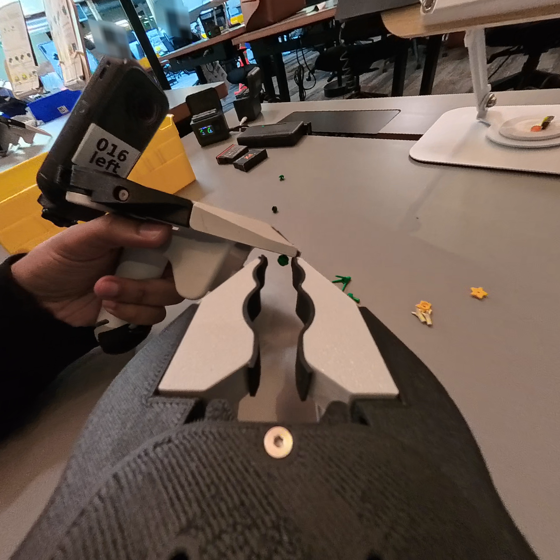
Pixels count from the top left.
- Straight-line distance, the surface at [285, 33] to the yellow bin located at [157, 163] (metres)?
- I get 2.061 meters.
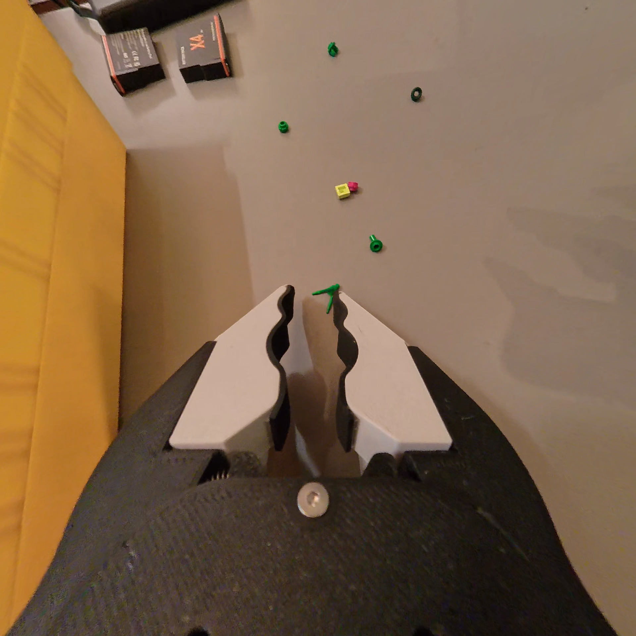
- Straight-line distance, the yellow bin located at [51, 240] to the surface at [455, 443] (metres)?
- I get 0.177 meters.
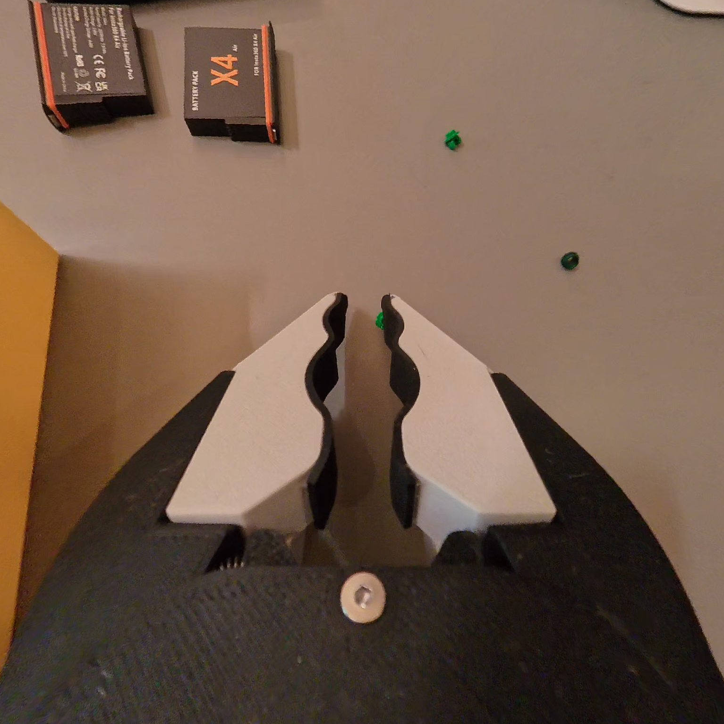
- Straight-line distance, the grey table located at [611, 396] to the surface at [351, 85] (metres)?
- I get 0.196 meters.
